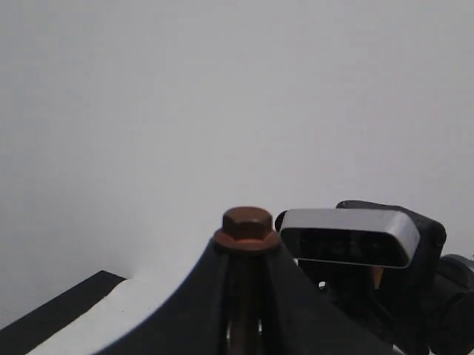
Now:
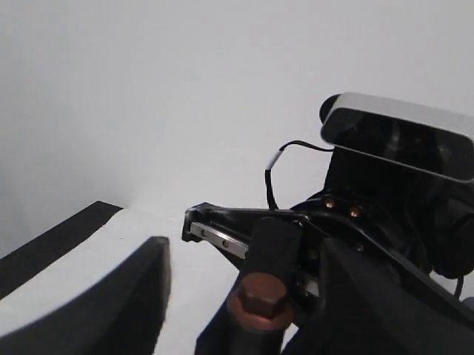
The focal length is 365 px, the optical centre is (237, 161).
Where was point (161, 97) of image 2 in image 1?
[170, 169]
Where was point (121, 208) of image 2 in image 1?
[124, 279]
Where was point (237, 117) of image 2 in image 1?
[242, 190]
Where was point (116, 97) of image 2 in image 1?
[128, 169]
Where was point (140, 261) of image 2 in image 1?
on the gripper
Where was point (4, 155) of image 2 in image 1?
[14, 223]
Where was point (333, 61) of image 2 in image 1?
[333, 140]
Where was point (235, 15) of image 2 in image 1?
[242, 98]
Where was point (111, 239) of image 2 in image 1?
[111, 313]
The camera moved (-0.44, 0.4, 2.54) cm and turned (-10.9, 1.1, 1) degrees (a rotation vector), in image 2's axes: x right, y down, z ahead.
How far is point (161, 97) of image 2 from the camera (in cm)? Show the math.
Match in image 1: (170, 169)
Lens distortion: small
Without the rotation = (170, 169) rotated by (10.9, -1.1, -1) degrees = (161, 100)
Disparity in y = 100 - 97 = 3 px, too small to triangulate
Estimated depth ~ 75.0 cm
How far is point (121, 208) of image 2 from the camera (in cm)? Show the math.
Match in image 1: (124, 279)
Lens distortion: small
Without the rotation = (124, 279) rotated by (10.9, -1.1, -1) degrees = (123, 208)
Disparity in x = 123 - 121 = 2 px, too small to triangulate
Estimated depth ~ 85.1 cm
